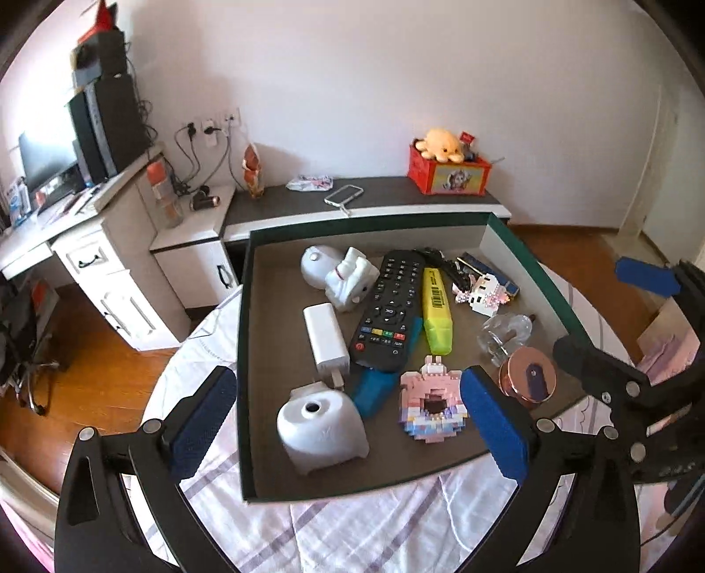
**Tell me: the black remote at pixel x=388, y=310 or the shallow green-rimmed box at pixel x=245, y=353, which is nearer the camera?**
In the depth comparison of the black remote at pixel x=388, y=310 and the shallow green-rimmed box at pixel x=245, y=353, the closer one is the shallow green-rimmed box.

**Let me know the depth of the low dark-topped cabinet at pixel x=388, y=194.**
The scene depth at the low dark-topped cabinet at pixel x=388, y=194 is 1.048 m.

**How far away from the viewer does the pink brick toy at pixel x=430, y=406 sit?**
From the lens, the pink brick toy at pixel x=430, y=406 is about 0.170 m away.

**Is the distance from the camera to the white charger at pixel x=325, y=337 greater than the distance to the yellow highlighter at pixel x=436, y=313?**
no

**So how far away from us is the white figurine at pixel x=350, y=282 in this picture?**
The range from the camera to the white figurine at pixel x=350, y=282 is 0.223 m.

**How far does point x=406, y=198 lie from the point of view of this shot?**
From the viewpoint of this photo, point x=406, y=198 is 1.024 m away.

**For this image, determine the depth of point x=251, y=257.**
Point x=251, y=257 is at a depth of 0.239 m.

